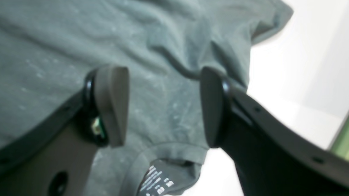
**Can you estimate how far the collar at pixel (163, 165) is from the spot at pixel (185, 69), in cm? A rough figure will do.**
Looks like 13 cm.

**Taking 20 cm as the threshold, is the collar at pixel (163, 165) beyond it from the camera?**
yes

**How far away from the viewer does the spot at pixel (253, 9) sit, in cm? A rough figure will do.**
Close to 31 cm.

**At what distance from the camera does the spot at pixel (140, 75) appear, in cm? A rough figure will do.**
I'd say 24 cm.

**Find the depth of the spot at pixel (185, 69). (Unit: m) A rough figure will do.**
It's about 0.27 m away.

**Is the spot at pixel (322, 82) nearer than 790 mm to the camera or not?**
yes

